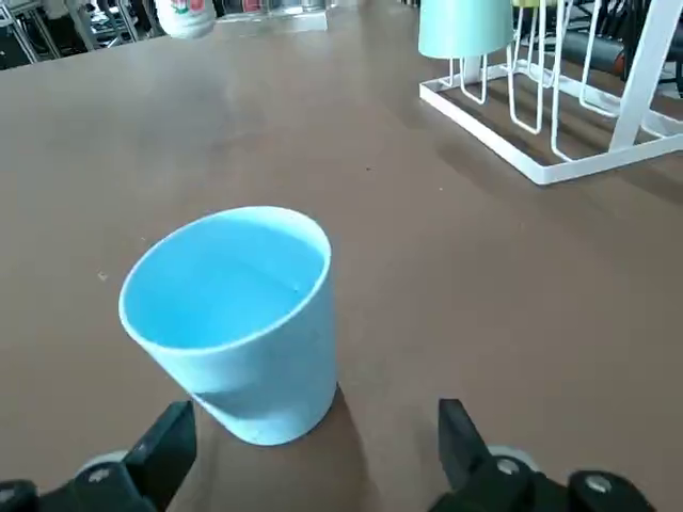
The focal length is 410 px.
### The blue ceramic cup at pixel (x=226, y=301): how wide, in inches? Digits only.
3.8

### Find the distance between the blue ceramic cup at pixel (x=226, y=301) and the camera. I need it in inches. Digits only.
7.6

